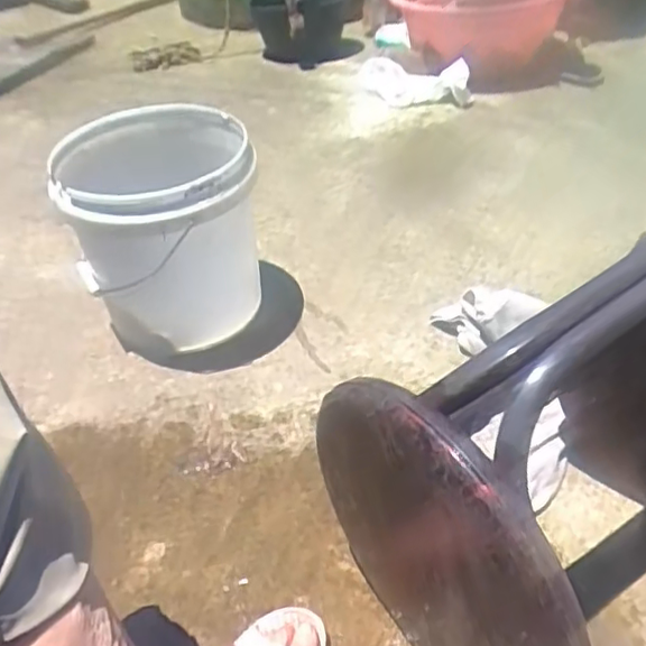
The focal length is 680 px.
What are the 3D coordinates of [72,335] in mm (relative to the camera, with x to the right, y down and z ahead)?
(-385, 20, 1043)

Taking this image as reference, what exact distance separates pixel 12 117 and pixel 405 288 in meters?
1.229

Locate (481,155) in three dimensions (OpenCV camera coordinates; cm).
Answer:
(31.6, -33.4, 135.2)

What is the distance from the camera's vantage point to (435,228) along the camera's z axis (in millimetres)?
1156

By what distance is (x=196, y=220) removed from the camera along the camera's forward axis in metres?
0.831

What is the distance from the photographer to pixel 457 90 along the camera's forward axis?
1523 mm

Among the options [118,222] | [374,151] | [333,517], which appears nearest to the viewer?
[333,517]

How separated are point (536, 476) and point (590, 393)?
4.62 inches

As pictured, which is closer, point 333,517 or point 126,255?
point 333,517

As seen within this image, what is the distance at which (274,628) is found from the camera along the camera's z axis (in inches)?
25.69

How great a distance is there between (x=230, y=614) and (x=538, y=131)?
3.606 ft

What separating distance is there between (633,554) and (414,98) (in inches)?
44.50

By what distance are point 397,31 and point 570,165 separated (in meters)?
0.919

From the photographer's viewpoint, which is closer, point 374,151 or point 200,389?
point 200,389

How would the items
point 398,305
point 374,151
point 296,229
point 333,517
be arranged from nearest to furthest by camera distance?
point 333,517
point 398,305
point 296,229
point 374,151

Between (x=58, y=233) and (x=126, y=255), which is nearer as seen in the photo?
(x=126, y=255)

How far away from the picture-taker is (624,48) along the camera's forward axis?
1.540 meters

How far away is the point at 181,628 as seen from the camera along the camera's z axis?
2.255ft

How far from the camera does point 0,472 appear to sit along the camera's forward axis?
0.422 metres

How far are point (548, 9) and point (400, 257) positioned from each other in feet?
2.957

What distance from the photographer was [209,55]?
2.149 metres

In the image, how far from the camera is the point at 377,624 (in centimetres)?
67.7

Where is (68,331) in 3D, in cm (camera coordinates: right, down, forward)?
(-39.3, 1.3, 105.0)
